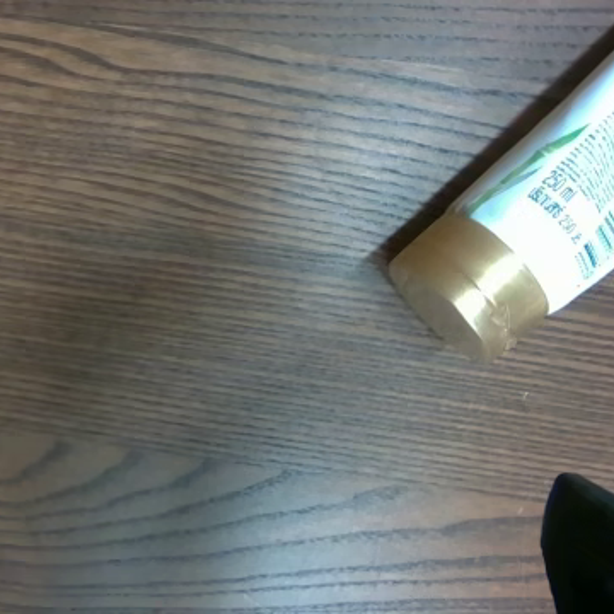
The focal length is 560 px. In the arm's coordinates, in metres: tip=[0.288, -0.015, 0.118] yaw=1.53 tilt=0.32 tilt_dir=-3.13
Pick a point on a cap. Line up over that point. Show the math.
Cap: at (466, 282)
Spot straight below the gripper: (250, 348)
Offset right in the image ≈ 0.067 m
Offset up in the image ≈ 0.032 m
Image right, in the arm's axes = (cos(yaw), sin(yaw)) = (cos(1.53), sin(1.53)) = (0.041, 0.999)
Image up, in the arm's axes = (-sin(yaw), cos(yaw)) = (-0.999, 0.041)
Move = offset right × image right + offset up × image up = 0.067 × (0.041, 0.999) + 0.032 × (-0.999, 0.041) = (-0.029, 0.068) m
New position = tip + move = (0.288, -0.015) + (-0.029, 0.068) = (0.259, 0.053) m
Length of the move = √((-0.029)² + 0.068²) = 0.074 m
Lined up already (within 0.02 m)? 0.074 ≥ 0.02, so no
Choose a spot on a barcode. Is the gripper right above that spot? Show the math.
Barcode: at (597, 249)
Spot straight below the gripper: (250, 348)
Offset right in the image ≈ 0.108 m
Offset up in the image ≈ 0.042 m
Image right, in the arm's axes = (cos(yaw), sin(yaw)) = (cos(1.53), sin(1.53)) = (0.041, 0.999)
Image up, in the arm's axes = (-sin(yaw), cos(yaw)) = (-0.999, 0.041)
Move = offset right × image right + offset up × image up = 0.108 × (0.041, 0.999) + 0.042 × (-0.999, 0.041) = (-0.038, 0.110) m
New position = tip + move = (0.288, -0.015) + (-0.038, 0.110) = (0.250, 0.095) m
Length of the move = √((-0.038)² + 0.110²) = 0.116 m
Lined up (within 0.02 m)? 0.116 ≥ 0.02, so no
